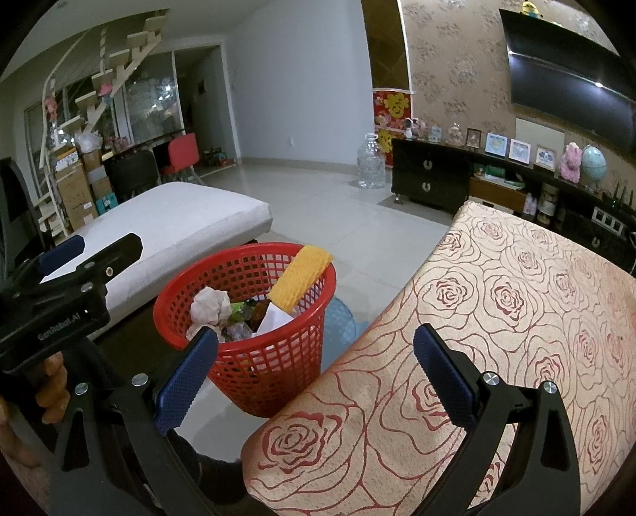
1. how far apart the yellow sponge seen at (300,277) and the red basket seen at (254,373)
Use meters.
0.110 m.
2. Checking: how far is the red basket seen at (254,373) from my camera right now in meters?
0.211 m.
3. Of the two, the yellow sponge seen at (300,277) and the surface at (322,92), which is closest to the camera?
The yellow sponge seen at (300,277).
4. Work out how far the surface at (176,221) is from the camera's viewpoint. Use meters.
0.541 m.
5. Less than 0.51 m from the camera: is that where the surface at (408,256) is? True or false?
False.
6. Of the surface at (315,223) and the surface at (385,256), which one is farther from the camera?
The surface at (315,223).
7. From this vantage point, how far off is the surface at (174,365) in meters?
0.074 m.
